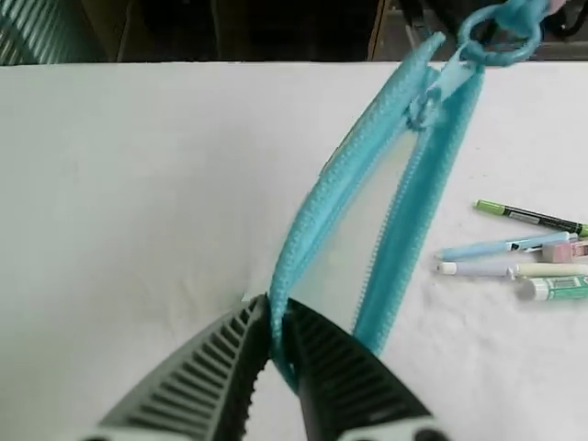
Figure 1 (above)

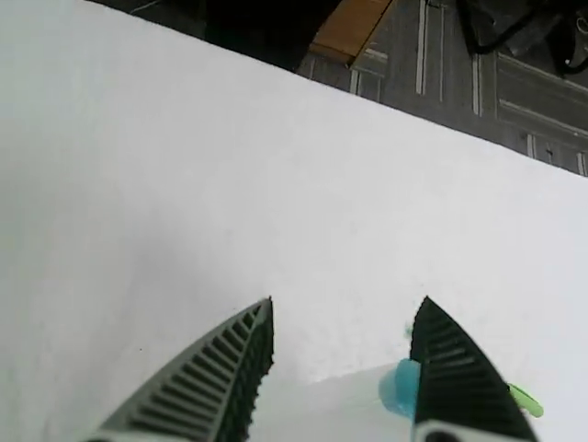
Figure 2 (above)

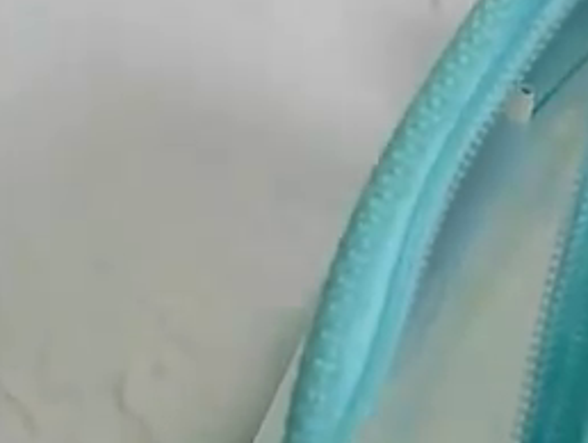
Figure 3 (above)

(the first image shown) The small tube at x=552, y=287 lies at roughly 35.6 centimeters from the camera.
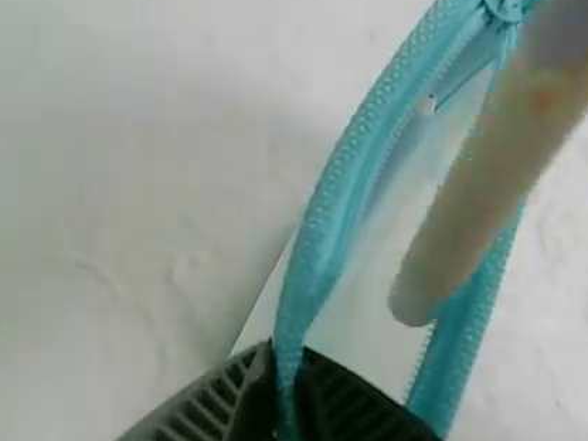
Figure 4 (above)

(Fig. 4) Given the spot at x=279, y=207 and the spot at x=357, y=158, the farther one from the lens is the spot at x=279, y=207.
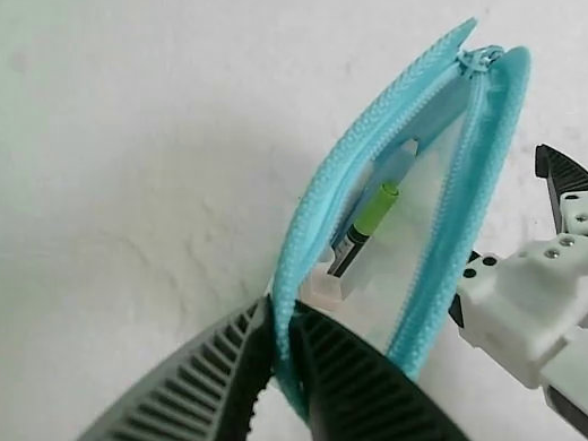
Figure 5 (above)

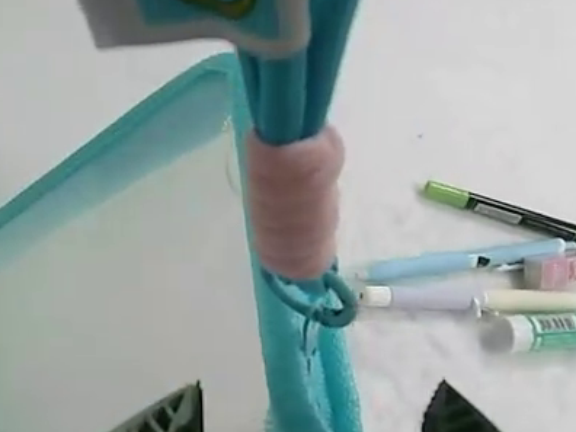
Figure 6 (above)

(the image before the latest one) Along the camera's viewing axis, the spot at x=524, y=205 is 32.6 centimeters out.
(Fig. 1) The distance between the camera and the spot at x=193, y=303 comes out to 36.0 centimeters.
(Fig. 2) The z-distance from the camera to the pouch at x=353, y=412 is 32.6 centimeters.
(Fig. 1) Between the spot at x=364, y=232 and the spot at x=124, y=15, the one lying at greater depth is the spot at x=124, y=15.
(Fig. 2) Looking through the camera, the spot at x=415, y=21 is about 162.0 centimeters away.
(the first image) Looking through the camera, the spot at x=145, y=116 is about 48.7 centimeters away.
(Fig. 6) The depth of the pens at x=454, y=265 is 37.3 centimeters.
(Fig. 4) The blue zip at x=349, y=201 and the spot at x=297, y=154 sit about 20.3 centimeters from each other.
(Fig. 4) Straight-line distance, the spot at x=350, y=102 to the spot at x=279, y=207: 6.7 centimeters.
